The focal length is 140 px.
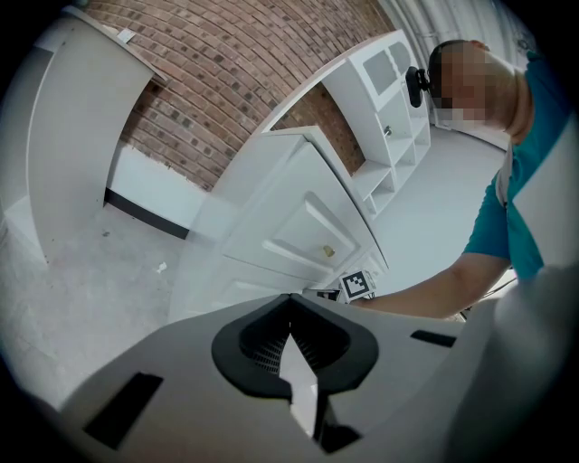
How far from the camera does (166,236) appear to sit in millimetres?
676

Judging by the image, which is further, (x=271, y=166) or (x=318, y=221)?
(x=318, y=221)

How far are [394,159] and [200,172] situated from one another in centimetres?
123.3

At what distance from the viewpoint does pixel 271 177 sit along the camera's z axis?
17.6 centimetres

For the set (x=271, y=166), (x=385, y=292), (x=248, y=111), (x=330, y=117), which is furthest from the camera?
(x=385, y=292)

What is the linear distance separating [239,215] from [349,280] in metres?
0.290

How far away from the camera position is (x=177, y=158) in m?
0.556

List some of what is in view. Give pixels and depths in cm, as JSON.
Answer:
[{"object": "small brass knob", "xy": [327, 250], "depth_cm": 29.3}]

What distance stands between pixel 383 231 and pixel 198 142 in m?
1.613

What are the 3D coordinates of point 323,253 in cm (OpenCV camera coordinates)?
(8.4, 5.5, 32.2)

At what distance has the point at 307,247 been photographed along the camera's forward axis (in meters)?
0.283

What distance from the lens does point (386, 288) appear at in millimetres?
934

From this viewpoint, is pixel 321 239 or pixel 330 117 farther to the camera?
pixel 330 117

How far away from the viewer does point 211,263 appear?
221mm

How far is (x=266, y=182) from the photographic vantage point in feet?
0.585

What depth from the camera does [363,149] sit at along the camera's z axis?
0.850 meters

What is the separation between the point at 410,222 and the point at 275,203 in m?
1.438

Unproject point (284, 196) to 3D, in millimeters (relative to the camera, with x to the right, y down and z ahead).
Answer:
(-6, -50, 195)
